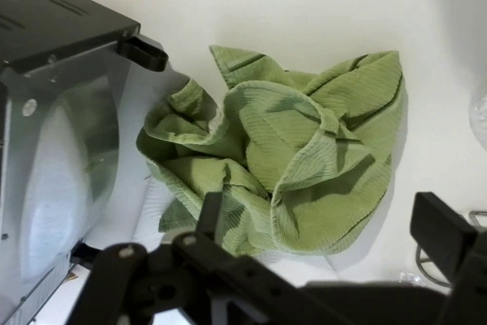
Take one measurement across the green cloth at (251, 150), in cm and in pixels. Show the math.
True size ≈ 27.1 cm
Opposite edges: (137, 147), (390, 155)
Size in the image = √((390 − 137)² + (155 − 147)²) = 253 px
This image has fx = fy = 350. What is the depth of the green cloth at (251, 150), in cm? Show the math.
Distance = focal length × true size / size in the image = 350 × 27.1 / 253 = 37.5 cm
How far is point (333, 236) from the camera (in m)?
0.363
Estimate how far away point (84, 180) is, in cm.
31.3
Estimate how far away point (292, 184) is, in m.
0.334
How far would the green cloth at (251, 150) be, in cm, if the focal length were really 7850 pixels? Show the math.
Distance = focal length × true size / size in the image = 7850 × 27.1 / 253 = 840.8 cm
